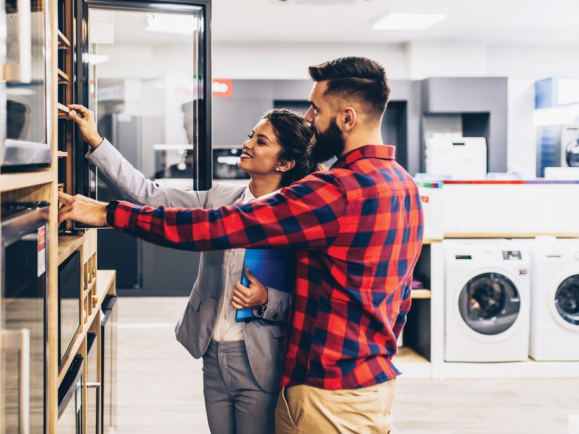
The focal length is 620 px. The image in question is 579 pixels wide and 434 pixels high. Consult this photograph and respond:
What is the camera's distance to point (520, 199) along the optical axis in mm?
4572

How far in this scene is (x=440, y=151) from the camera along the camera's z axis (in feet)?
22.5

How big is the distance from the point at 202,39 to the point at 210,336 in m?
0.88

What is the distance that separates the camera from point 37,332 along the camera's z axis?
118cm

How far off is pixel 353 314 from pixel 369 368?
0.13m

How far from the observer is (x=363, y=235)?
1389 millimetres

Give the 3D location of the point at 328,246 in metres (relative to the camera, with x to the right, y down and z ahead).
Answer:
(0.09, 0.07, 1.40)

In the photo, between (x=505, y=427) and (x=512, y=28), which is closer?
(x=505, y=427)

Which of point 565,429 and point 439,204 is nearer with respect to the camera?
point 565,429

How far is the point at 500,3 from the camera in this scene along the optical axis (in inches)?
234

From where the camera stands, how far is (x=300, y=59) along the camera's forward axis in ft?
25.9

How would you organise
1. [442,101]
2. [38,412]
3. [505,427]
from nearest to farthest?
[38,412] → [505,427] → [442,101]

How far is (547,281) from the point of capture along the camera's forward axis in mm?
4346

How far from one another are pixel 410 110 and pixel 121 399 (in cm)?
498

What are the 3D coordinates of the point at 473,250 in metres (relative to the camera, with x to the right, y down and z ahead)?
(1.27, 0.23, 4.30)

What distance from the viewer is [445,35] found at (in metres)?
7.43

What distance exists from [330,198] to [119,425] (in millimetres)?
2432

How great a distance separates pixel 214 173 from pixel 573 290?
4.13 meters

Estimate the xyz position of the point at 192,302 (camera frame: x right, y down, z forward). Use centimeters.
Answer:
(-28, 25, 178)

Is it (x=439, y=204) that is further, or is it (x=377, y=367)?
(x=439, y=204)

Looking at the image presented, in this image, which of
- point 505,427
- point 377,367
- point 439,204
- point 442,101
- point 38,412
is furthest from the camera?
point 442,101

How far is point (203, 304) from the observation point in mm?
1760

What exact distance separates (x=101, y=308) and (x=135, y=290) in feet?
14.4
